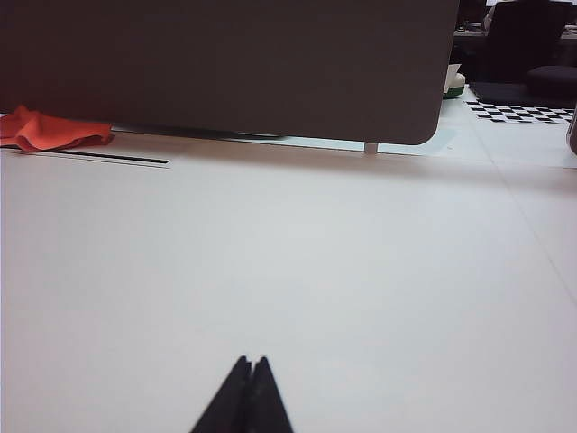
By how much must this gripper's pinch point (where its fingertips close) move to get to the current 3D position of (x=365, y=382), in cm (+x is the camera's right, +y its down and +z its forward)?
(5.9, 8.0, 19.3)

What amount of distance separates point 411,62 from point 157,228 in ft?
1.448

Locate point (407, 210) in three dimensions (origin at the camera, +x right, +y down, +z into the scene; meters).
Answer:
(0.146, -0.006, 0.524)

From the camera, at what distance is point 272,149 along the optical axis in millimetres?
730

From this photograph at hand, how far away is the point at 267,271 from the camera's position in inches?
15.83

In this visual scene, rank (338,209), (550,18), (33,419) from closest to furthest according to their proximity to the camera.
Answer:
1. (33,419)
2. (338,209)
3. (550,18)

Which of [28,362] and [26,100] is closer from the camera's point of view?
[28,362]

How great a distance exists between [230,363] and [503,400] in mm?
190

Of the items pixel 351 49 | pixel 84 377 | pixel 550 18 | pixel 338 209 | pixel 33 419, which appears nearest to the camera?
pixel 33 419

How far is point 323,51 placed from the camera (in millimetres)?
640

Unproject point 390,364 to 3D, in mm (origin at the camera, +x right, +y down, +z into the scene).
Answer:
(72, 110, 303)

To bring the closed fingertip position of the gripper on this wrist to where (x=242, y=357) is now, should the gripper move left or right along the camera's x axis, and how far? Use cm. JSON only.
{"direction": "left", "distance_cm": 2.9}

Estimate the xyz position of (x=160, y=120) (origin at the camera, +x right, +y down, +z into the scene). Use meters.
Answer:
(-0.246, -0.176, 0.762)

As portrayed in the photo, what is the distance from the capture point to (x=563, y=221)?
1.657 feet

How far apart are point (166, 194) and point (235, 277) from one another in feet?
0.715

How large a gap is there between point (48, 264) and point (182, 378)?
0.214 m

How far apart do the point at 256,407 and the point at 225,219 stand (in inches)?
16.53

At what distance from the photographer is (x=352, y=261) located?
0.420m

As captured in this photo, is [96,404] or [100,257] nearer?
[96,404]

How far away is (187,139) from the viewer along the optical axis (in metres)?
0.771

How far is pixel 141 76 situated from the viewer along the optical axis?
0.725 meters

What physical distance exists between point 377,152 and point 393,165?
0.217 feet

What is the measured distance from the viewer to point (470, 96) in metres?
1.138

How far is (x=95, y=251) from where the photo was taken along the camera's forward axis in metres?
0.431

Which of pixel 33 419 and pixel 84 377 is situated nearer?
pixel 33 419

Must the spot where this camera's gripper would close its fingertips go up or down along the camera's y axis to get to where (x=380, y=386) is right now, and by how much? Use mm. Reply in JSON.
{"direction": "down", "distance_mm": 82}

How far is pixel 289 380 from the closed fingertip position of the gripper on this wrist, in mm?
209
